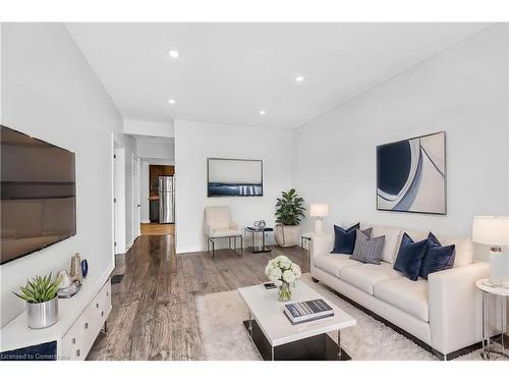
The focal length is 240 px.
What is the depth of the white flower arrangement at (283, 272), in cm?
197.3
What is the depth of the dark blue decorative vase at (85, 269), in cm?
217.8
